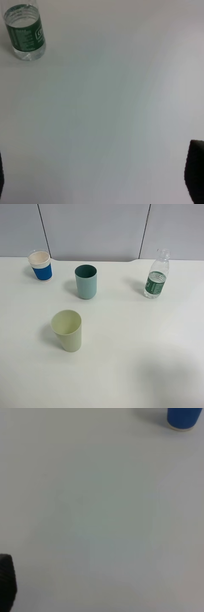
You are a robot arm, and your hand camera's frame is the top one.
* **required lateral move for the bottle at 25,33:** Left
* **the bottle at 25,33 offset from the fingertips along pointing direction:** 33 cm
